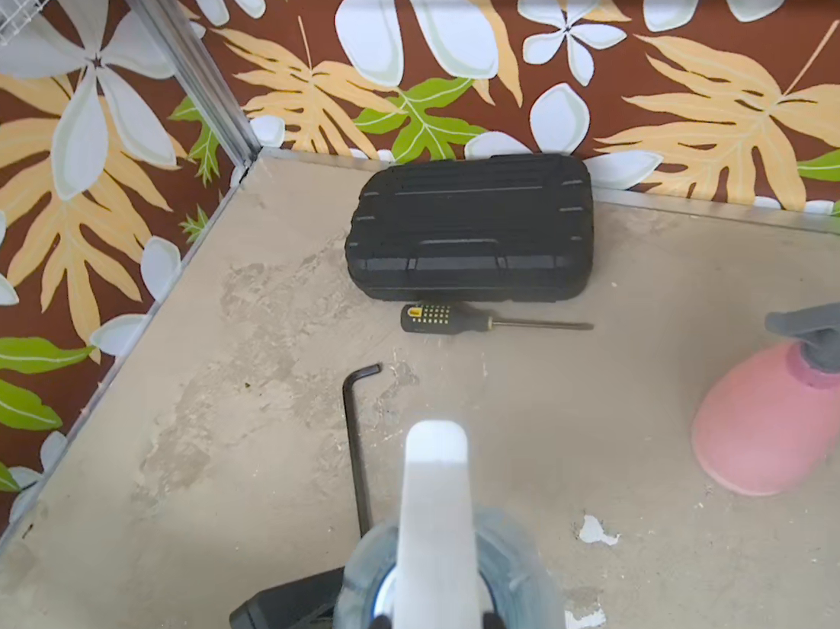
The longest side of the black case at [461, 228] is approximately 9.5 inches.
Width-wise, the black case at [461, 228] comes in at 5.5 inches.
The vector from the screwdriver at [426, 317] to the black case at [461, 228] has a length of 3.5 inches.
